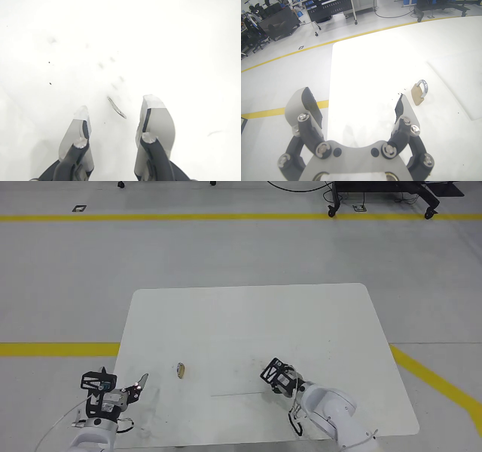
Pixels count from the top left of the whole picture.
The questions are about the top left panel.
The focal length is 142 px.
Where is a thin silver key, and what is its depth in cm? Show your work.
Location: (116, 108)
Edge pixels: (107, 97), (124, 118)
Apparent size = √((124 - 107)² + (118 - 97)²) = 27 px
Physical size ≈ 3.1 cm
Distance = focal length × physical size / apparent size = 142 × 3.1 / 27 = 16.3 cm
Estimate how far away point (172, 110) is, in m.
0.172
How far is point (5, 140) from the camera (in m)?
0.134
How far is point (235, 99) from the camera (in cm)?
19.5
